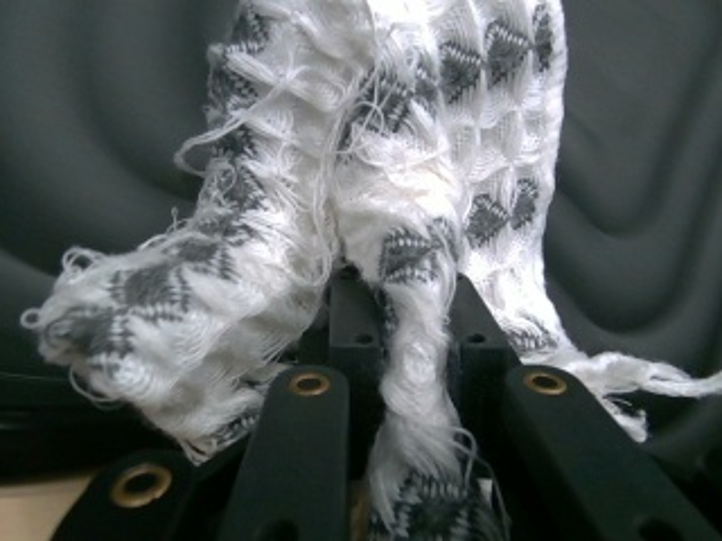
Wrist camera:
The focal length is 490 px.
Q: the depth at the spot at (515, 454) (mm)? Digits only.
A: 70
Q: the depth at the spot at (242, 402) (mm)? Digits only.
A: 94
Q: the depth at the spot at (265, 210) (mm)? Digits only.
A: 93
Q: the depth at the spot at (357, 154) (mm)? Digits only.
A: 90
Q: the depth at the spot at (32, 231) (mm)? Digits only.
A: 172
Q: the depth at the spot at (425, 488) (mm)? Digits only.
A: 75
